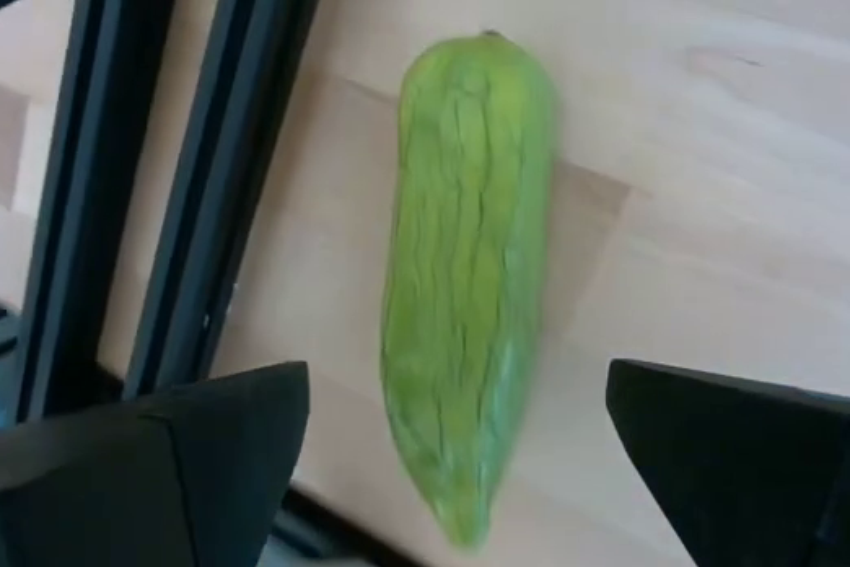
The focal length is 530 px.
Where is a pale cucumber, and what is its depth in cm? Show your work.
Location: (466, 380)
Edges: (445, 532), (484, 32)
Apparent span = √((484 − 445)² + (532 − 32)²) = 502 px
Actual span ≈ 13.1 cm
Depth = focal length × actual span ÷ apparent span = 530 × 13.1 ÷ 502 = 13.8 cm
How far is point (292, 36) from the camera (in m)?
0.16
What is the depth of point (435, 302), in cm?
13.5
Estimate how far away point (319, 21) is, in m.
0.17
